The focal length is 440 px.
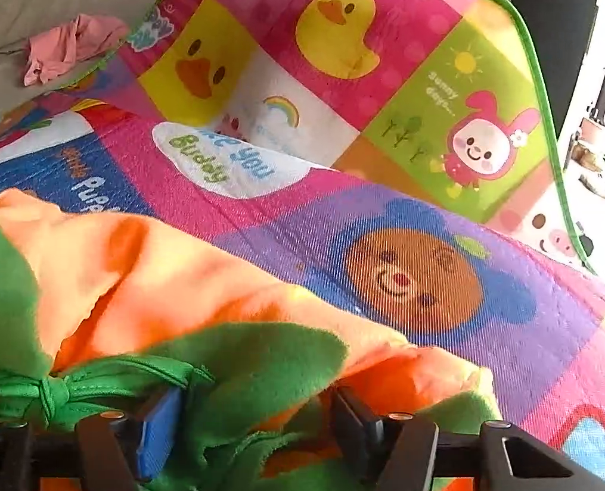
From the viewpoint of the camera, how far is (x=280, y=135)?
568 mm

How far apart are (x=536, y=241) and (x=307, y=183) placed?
33.5cm

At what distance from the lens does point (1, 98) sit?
2.341ft

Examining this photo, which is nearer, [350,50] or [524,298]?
[524,298]

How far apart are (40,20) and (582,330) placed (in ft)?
5.01

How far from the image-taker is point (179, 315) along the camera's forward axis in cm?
16.6

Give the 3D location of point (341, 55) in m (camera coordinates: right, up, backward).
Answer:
(0.050, 0.230, -0.504)

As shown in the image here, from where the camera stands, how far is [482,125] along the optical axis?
0.49 meters

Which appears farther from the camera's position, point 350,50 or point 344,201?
point 350,50

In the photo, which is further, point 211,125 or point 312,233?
point 211,125

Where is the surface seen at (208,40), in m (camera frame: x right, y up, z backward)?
(-0.140, 0.328, -0.640)

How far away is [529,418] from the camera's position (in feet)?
0.61

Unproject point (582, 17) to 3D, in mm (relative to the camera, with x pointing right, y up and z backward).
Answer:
(701, 578, -831)

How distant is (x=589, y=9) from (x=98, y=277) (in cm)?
120.5

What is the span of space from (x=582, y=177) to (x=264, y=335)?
104.02 inches

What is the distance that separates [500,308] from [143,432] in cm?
21.8

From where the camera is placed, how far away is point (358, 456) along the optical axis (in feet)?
0.33

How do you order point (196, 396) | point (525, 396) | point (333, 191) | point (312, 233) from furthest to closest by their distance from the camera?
1. point (333, 191)
2. point (312, 233)
3. point (525, 396)
4. point (196, 396)

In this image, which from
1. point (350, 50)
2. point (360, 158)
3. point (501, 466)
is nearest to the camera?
point (501, 466)

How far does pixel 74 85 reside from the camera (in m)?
0.72

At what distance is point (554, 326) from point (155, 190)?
0.28 metres

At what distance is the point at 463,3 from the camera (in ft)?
1.42

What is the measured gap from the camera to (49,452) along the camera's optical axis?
0.231 ft
